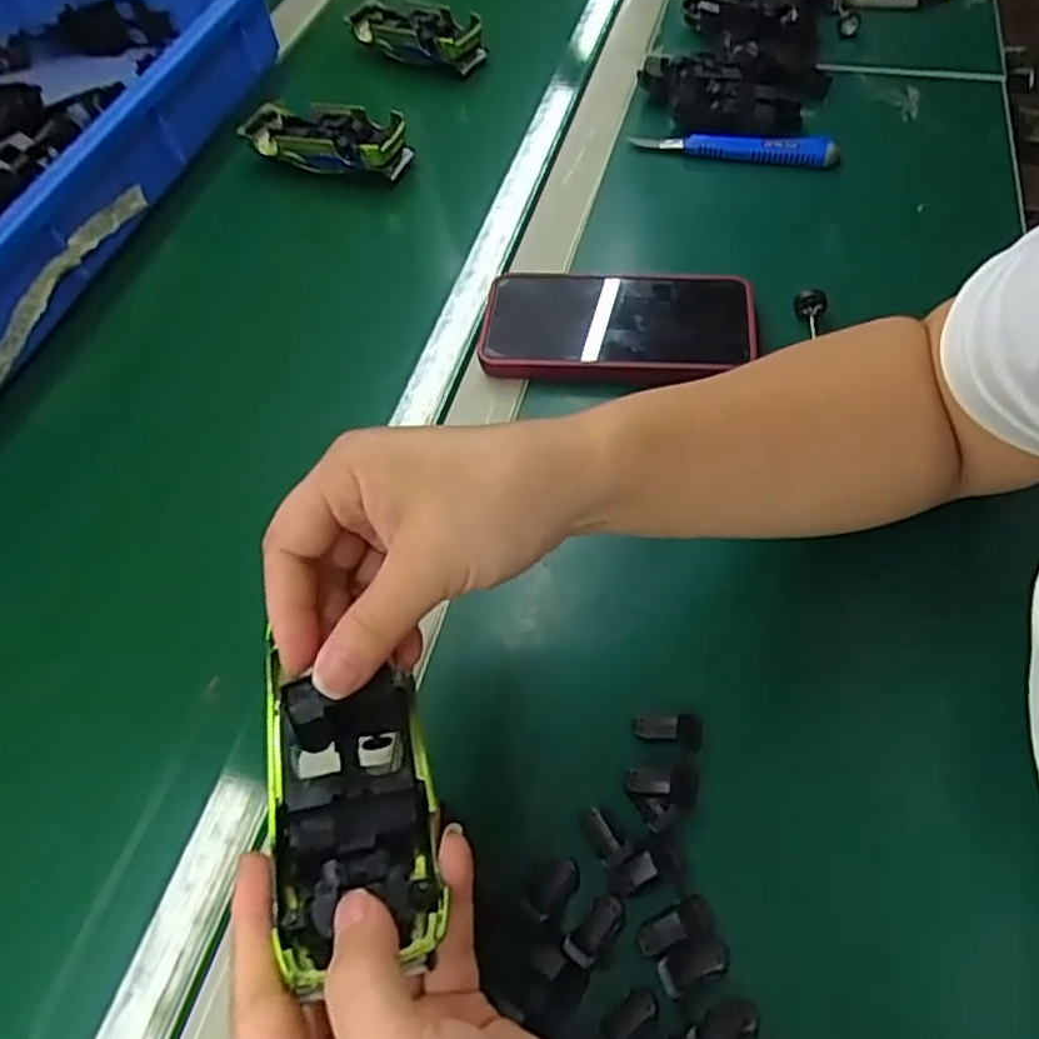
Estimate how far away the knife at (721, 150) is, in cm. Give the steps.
Opposite edges: (633, 146), (838, 152)
Real span across the line of sight: about 15.8 cm
Span in pixels = sqrt((838 - 633)^2 + (152 - 146)^2) = 205 px
Focal length: about 770 px
Distance from the camera = focal length * real span / span in pixels = 770 * 15.8 / 205 = 59.3 cm
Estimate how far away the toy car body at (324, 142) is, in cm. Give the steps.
Opposite edges: (237, 132), (412, 149)
Real span across the line of sight: about 13.9 cm
Span in pixels = sqrt((412 - 237)^2 + (149 - 132)^2) = 176 px
Distance from the camera = focal length * real span / span in pixels = 770 * 13.9 / 176 = 60.8 cm
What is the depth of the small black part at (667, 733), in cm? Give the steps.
Opposite edges: (632, 722), (702, 736)
Real span across the line of sight: about 3.2 cm
Span in pixels = sqrt((702 - 632)^2 + (736 - 722)^2) = 71 px
Distance from the camera = focal length * real span / span in pixels = 770 * 3.2 / 71 = 34.7 cm
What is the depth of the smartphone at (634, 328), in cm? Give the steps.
Opposite edges: (480, 332), (758, 333)
Real span across the line of sight: about 17.3 cm
Span in pixels = sqrt((758 - 480)^2 + (333 - 332)^2) = 278 px
Distance from the camera = focal length * real span / span in pixels = 770 * 17.3 / 278 = 47.9 cm
